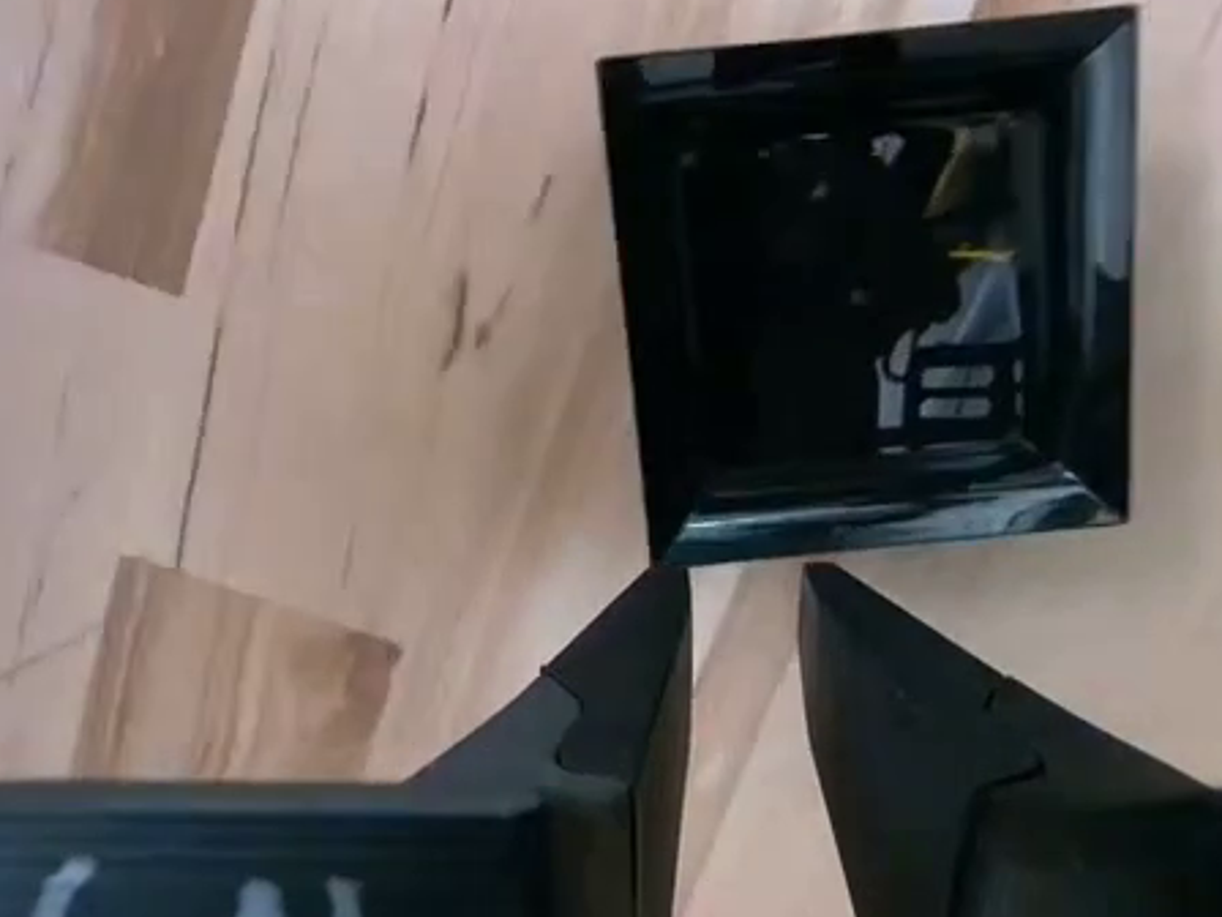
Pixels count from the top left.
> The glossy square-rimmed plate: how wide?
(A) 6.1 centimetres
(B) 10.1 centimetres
(A)
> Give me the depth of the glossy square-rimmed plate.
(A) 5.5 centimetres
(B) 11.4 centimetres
(B)
